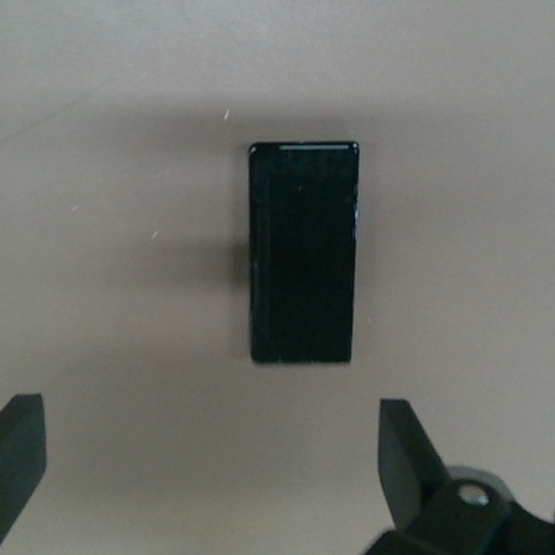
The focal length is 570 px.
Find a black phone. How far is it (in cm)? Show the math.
Location: (304, 181)
Opposite edges: (303, 143), (307, 362)
Size in the image = √((307 − 303)² + (362 − 143)²) = 219 px
Actual size ≈ 15.6 cm
Distance = focal length × actual size ÷ size in the image = 570 × 15.6 ÷ 219 = 40.6 cm
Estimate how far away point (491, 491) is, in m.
0.103
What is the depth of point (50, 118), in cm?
36.2
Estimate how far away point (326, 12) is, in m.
0.353
